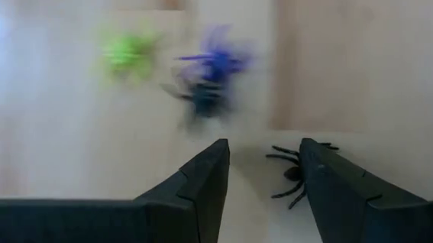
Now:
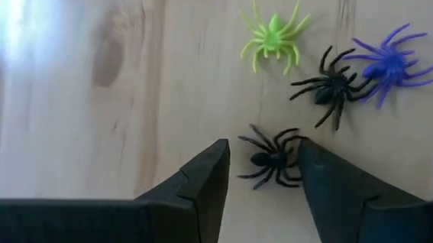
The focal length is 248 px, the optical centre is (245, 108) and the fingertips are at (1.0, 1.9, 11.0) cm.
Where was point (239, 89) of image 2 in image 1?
[100, 102]
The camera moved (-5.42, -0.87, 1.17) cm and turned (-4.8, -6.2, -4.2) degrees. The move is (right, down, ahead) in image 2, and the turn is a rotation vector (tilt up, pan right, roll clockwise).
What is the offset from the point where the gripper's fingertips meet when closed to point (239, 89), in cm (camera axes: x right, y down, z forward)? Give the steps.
In image 1: (100, 102)
Lens distortion: small
With the camera's turn undone = (100, 102) rotated by (4.8, 6.2, 4.2) degrees = (135, 73)
Disparity in x = 135 - 239 = -104 px
Pixels from centre = 135 - 245 = -110 px
Depth = (focal length * move right - pixels from centre * move ahead) / disparity = (248 * (-5.42) - (-110) * 1.17) / (-104) = (-1344.16 - (-128.7)) / (-104) = -1215.46 / (-104) = 11.7 cm
Right of the camera = (x - centre x) * depth / focal length = (239 - 245) * 11.7 / 248 = -0.3 cm
Down from the camera = (y - centre y) * depth / focal length = (89 - 108) * 11.7 / 248 = -0.9 cm
Offset = (right, down, depth) - fingertips = (-0.3, -0.9, 11.7) - (1.0, 1.9, 11.0) = (-1.3, -2.8, 0.7) cm
Between the fingers? no
